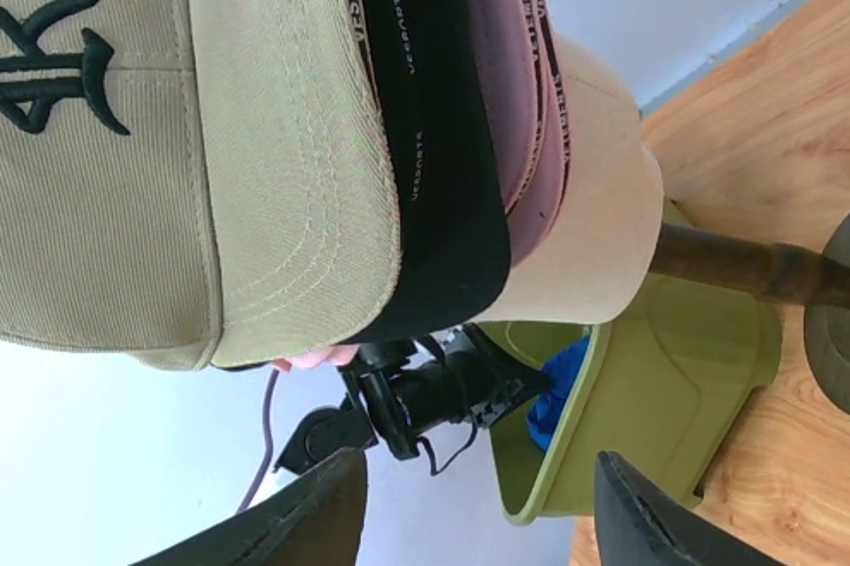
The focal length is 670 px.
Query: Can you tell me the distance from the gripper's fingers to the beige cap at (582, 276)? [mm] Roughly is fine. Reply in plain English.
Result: Straight-line range from the fingertips to the beige cap at (582, 276): 182 millimeters.
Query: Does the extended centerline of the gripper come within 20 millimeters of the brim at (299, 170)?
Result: No.
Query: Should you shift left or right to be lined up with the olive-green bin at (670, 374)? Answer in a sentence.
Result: The olive-green bin lies to the gripper's right.
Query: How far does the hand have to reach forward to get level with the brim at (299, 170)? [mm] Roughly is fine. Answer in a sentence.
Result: To be level with the brim at (299, 170), the gripper must still advance 69 millimeters.
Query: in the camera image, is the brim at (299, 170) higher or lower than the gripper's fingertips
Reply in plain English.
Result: The brim at (299, 170) is higher in the camera image.
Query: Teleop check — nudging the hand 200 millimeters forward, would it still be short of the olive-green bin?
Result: Yes.
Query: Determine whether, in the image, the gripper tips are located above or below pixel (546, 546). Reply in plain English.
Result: The gripper tips appear above pixel (546, 546) in the image.
